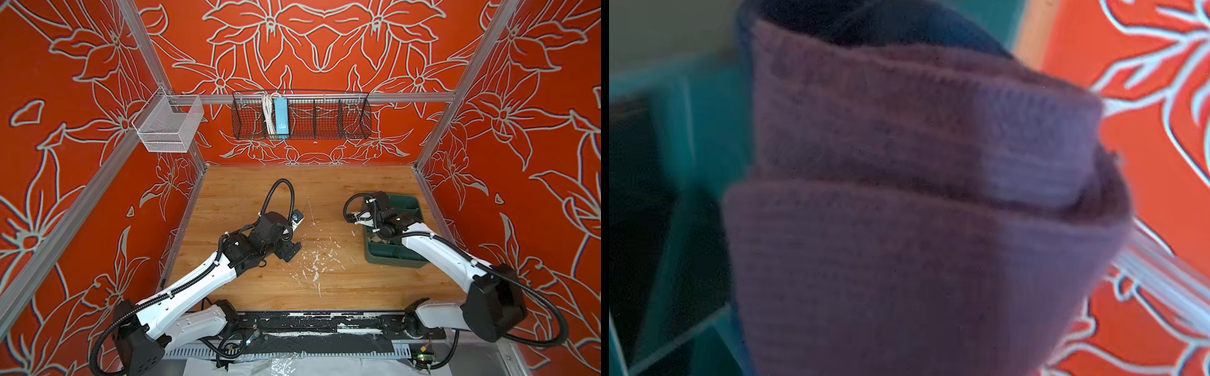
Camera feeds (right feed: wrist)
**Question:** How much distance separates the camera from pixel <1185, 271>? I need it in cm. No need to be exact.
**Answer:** 56 cm.

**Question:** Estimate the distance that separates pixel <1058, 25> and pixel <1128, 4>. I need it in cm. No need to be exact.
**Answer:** 7 cm.

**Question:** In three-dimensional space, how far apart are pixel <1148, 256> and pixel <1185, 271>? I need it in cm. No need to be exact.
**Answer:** 4 cm.

